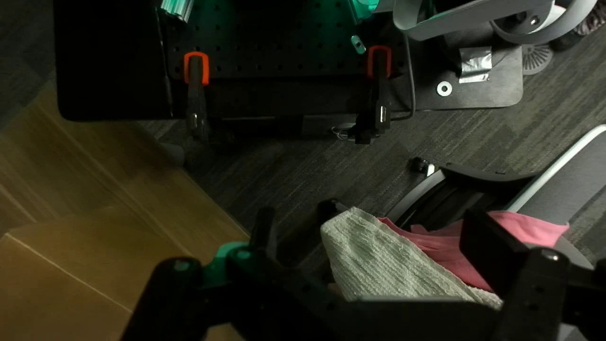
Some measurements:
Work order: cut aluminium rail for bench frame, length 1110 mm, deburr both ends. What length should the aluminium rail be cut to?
The rail should be cut to 1110 mm.
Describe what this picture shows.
The view looks down past dark gripper parts at a grey floor beside a black work surface with clamps on its edge. A chair on the right has cloths lying on it, and there is brown cardboard on the left. The top of the scene has a greenish glow.
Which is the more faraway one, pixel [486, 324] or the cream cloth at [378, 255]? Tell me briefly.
My answer is the cream cloth at [378, 255].
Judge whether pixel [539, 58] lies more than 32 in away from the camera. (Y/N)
Y.
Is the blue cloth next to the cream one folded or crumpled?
The cloth next to the cream one is pink, not blue, and it looks crumpled.
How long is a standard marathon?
About 42.2 kilometres
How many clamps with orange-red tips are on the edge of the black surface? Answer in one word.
Two
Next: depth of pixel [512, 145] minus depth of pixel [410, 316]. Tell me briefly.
It's 54.7 in farther away.
